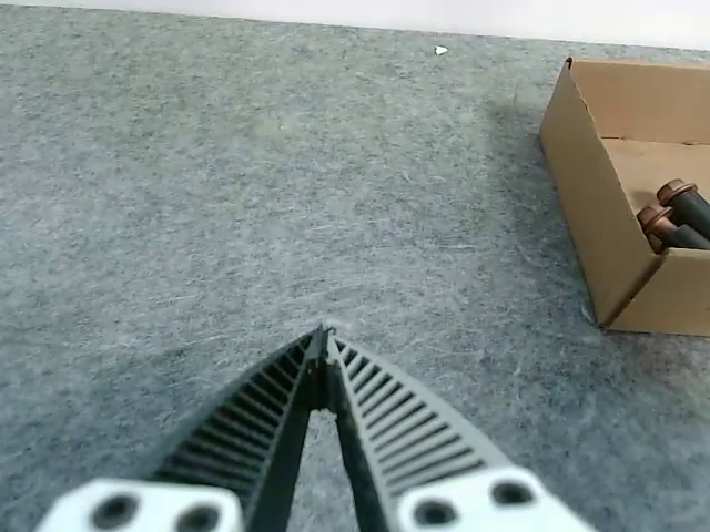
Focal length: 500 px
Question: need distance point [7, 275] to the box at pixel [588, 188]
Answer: about 27.4 centimetres

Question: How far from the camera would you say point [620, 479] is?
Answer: about 18.1 centimetres

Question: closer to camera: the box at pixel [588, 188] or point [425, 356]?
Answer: point [425, 356]

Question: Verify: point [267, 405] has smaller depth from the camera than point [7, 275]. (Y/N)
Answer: Y

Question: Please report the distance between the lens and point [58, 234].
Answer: about 24.4 centimetres

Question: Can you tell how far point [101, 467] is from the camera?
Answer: about 17.5 centimetres

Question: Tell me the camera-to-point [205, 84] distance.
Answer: about 33.7 centimetres

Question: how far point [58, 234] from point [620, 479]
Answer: about 26.5 centimetres

